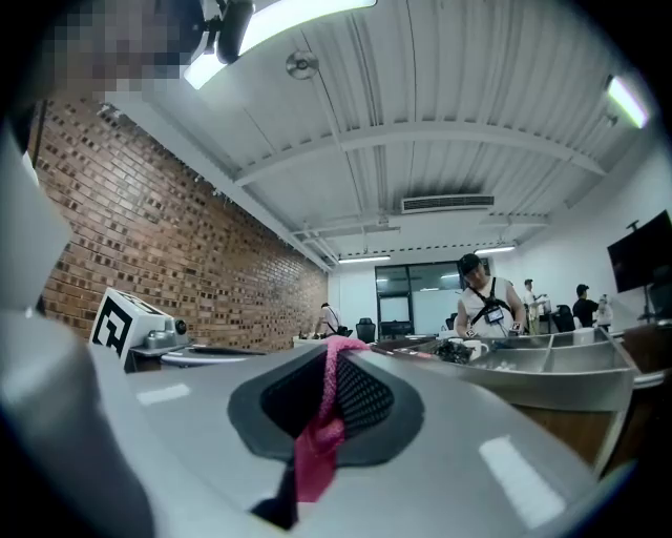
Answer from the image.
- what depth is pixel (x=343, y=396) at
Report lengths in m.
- 0.085 meters
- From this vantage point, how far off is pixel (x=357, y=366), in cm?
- 8.2 centimeters
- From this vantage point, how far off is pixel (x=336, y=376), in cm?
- 9.4 centimeters
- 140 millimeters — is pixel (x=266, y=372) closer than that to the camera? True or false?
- true
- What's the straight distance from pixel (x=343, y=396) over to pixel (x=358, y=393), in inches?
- 0.7 inches
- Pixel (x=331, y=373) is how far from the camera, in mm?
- 93 millimeters
